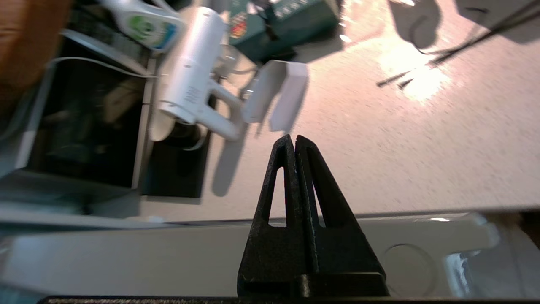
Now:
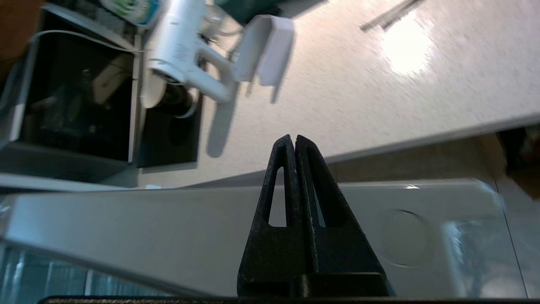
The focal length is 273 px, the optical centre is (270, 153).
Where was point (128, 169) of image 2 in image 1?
[132, 194]
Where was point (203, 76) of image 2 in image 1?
[213, 115]
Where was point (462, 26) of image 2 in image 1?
[483, 97]
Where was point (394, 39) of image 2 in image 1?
[410, 100]
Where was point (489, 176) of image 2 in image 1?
[500, 223]
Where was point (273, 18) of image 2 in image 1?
[287, 64]
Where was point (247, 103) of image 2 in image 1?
[256, 145]
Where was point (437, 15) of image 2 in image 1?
[458, 82]
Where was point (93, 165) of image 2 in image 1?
[97, 190]
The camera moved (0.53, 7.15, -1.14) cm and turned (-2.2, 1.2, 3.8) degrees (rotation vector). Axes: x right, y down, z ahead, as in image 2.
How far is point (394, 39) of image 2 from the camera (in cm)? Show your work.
In image 1: (410, 100)
Lens distortion: small
Without the rotation = (410, 100) rotated by (2.2, -1.2, -3.8) degrees = (400, 81)
Disparity in y = 81 − 39 = 42 px
Pixels from centre = 81 − 153 = -72 px
Depth = (focal length × move down − pixels from centre × move ahead) ÷ disparity = (273 × 7.15 − (-72) × (-1.14)) ÷ 42 = (1951.95 − 82.08) ÷ 42 = 1869.87 ÷ 42 = 44.5 cm
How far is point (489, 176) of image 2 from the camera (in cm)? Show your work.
In image 1: (500, 223)
Lens distortion: small
Without the rotation = (500, 223) rotated by (2.2, -1.2, -3.8) degrees = (492, 196)
Disparity in y = 196 − 176 = 20 px
Pixels from centre = 196 − 153 = 43 px
Depth = (focal length × move down − pixels from centre × move ahead) ÷ disparity = (273 × 7.15 − 43 × (-1.14)) ÷ 20 = (1951.95 − (-49.02)) ÷ 20 = 2000.97 ÷ 20 = 100.0 cm
